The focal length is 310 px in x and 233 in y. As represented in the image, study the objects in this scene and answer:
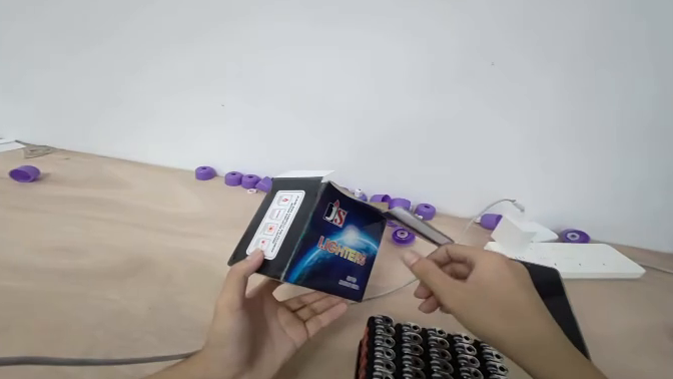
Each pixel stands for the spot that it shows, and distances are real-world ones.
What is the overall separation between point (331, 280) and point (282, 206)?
3.96 inches

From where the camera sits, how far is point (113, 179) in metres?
0.62

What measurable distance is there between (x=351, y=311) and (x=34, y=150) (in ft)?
2.82

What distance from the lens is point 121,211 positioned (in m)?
0.54

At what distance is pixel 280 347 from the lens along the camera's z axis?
0.920ft

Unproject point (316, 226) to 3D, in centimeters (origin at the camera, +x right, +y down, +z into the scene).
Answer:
(-1.9, 4.2, 28.4)

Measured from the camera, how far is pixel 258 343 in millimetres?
272

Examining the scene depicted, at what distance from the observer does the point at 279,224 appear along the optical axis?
29.6cm

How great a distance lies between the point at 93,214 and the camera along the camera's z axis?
52.7cm

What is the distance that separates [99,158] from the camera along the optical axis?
705mm

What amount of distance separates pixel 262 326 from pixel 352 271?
102mm

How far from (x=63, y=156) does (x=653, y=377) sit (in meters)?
1.10

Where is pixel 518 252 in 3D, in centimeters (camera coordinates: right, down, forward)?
(28.5, 12.7, 52.4)

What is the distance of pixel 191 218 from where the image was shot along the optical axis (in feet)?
1.80

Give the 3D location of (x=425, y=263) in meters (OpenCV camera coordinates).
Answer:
(0.073, 0.079, 0.273)

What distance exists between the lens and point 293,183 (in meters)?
0.32
